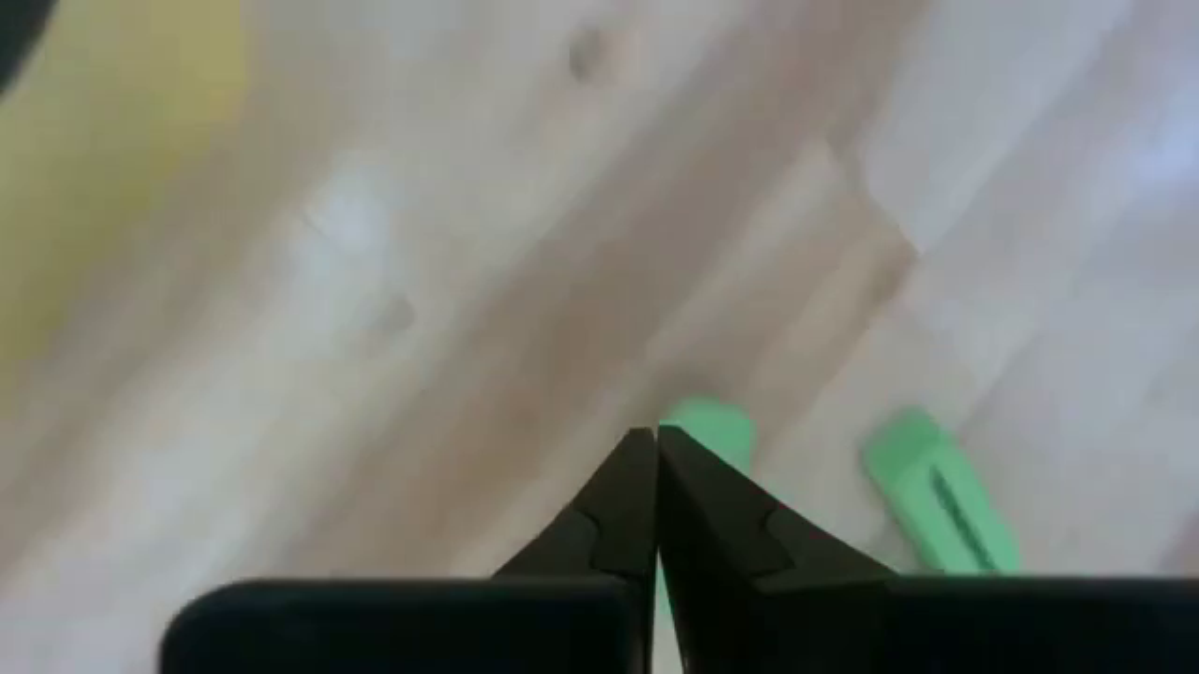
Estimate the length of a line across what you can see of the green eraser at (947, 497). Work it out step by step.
Real size ≈ 2.5 cm
Endpoints: (902, 525), (977, 479)
Size in the image = √((977 - 902)² + (525 - 479)²) = 88 px
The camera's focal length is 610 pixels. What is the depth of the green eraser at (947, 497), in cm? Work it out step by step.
Distance = focal length × real size / size in the image = 610 × 2.5 / 88 = 17.3 cm
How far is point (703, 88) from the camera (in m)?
0.150
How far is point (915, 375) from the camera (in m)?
0.171
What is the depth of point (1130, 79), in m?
0.178
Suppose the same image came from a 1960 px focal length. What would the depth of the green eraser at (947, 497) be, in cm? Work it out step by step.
Distance = focal length × real size / size in the image = 1960 × 2.5 / 88 = 55.7 cm
